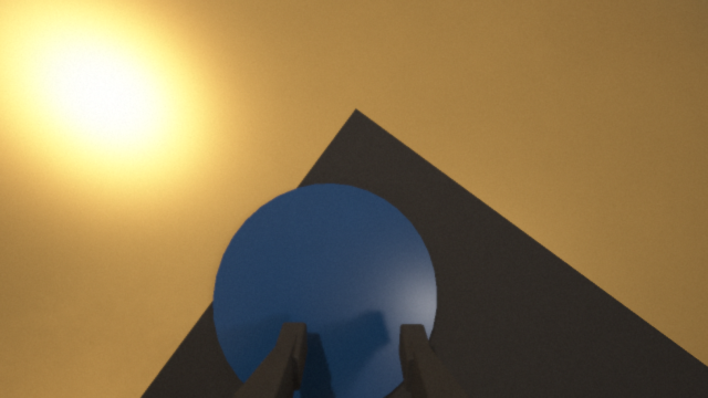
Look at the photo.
Operator: please estimate depth for the coaster at x=328, y=285
Robot: The distance from the camera to the coaster at x=328, y=285 is 154 mm.
Operator: please estimate depth for the spot at pixel x=87, y=186
Robot: The distance from the camera to the spot at pixel x=87, y=186 is 144 mm.
Operator: please estimate depth for the spot at pixel x=97, y=64
Robot: The distance from the camera to the spot at pixel x=97, y=64 is 154 mm.
Operator: please estimate depth for the spot at pixel x=345, y=67
Robot: The distance from the camera to the spot at pixel x=345, y=67 is 180 mm.
Operator: please estimate depth for the spot at pixel x=373, y=309
Robot: The distance from the camera to the spot at pixel x=373, y=309 is 156 mm.
Operator: please estimate depth for the spot at pixel x=677, y=27
Robot: The distance from the camera to the spot at pixel x=677, y=27 is 241 mm.
Operator: Quick one: depth of the spot at pixel x=299, y=53?
Robot: Looking through the camera, the spot at pixel x=299, y=53 is about 176 mm away.
